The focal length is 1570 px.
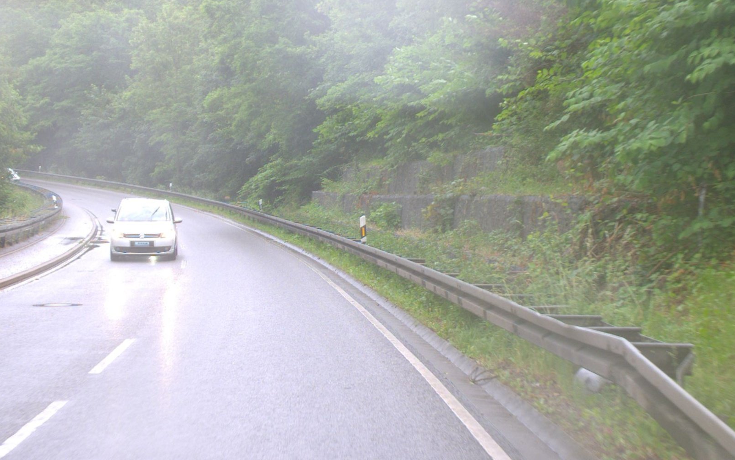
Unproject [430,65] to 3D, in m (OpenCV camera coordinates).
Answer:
(1.63, -4.25, 40.91)

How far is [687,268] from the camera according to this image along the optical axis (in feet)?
54.0

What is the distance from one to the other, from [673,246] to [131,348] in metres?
6.05

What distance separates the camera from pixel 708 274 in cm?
1590

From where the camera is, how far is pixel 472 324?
18.6 m

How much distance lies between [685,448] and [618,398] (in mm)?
1065

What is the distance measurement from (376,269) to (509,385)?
66.3 feet

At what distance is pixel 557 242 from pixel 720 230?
4.98m

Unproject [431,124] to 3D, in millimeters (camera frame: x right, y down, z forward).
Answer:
(1633, -2655, 39947)

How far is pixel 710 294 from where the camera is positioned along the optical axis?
15.5 metres

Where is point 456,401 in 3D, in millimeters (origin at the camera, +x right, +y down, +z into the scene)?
(732, 1405, 12969)

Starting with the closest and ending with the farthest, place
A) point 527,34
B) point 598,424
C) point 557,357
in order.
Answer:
1. point 598,424
2. point 557,357
3. point 527,34

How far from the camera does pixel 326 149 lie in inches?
2563

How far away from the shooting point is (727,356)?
13077mm

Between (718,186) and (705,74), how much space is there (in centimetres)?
148

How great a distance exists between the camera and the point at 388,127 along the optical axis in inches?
1873

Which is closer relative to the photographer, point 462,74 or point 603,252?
point 603,252

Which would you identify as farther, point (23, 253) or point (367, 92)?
point (367, 92)

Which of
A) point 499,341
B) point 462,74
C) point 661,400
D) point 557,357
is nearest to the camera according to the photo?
point 661,400

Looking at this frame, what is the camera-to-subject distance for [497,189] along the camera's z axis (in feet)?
93.0

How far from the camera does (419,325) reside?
69.8 ft

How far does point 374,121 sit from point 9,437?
136 feet

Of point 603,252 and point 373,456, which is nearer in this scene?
point 373,456
